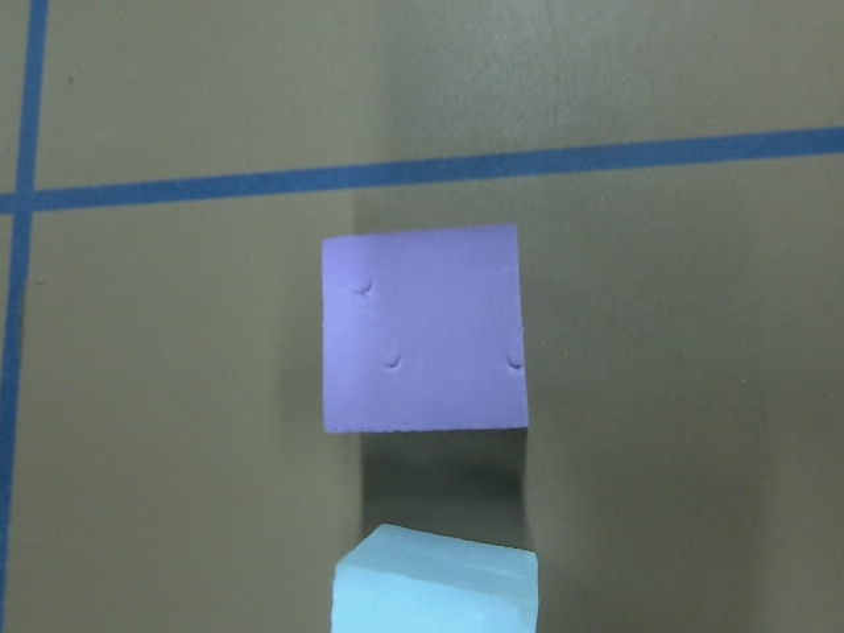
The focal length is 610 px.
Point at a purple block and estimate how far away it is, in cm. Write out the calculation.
Position in the image: (423, 348)
Endpoints: (414, 230), (427, 431)
Apparent size = √((427 - 414)² + (431 - 230)²) = 201 px
True size ≈ 6.8 cm
Distance = focal length × true size / apparent size = 610 × 6.8 / 201 = 20.6 cm
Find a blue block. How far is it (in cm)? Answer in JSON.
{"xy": [409, 580], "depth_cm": 19.5}
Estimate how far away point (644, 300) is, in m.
0.26
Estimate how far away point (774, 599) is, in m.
0.23
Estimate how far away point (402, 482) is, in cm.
27.1
